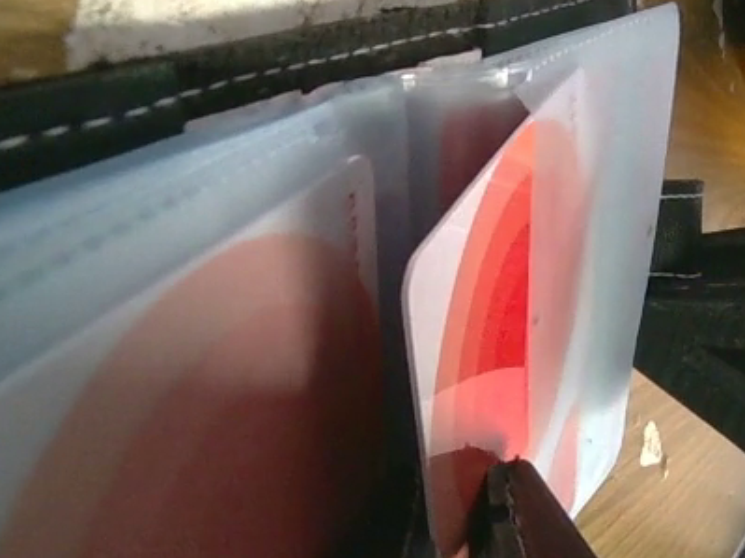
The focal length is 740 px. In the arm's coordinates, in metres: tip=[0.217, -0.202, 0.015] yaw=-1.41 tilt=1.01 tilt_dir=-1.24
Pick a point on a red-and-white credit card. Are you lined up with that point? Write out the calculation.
Red-and-white credit card: pixel (542, 299)
Spot straight below the gripper: (460, 511)
Gap right in the picture ≈ 0.015 m
Gap up in the picture ≈ 0.025 m
Picture right, in the arm's axes = (cos(yaw), sin(yaw)) = (cos(-1.41), sin(-1.41)) = (0.160, -0.987)
Picture up, in the arm's axes = (-sin(yaw), cos(yaw)) = (0.987, 0.160)
Move = gap right × picture right + gap up × picture up = 0.015 × (0.160, -0.987) + 0.025 × (0.987, 0.160) = (0.027, -0.011) m
Goal = tip + move = (0.217, -0.202) + (0.027, -0.011) = (0.244, -0.213) m
Distance to move = √(0.027² + (-0.011)²) = 0.029 m
Lined up (within 0.02 m)? 0.029 ≥ 0.02, so no
